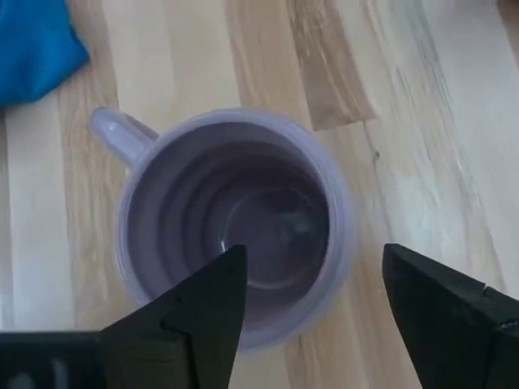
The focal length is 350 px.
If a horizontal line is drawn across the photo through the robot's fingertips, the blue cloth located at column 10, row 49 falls above it.
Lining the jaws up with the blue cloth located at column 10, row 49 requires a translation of 20.6 cm to the left and 6.7 cm up.
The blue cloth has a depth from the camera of 24.9 cm.
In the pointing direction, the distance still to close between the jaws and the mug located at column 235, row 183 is 7.8 cm.
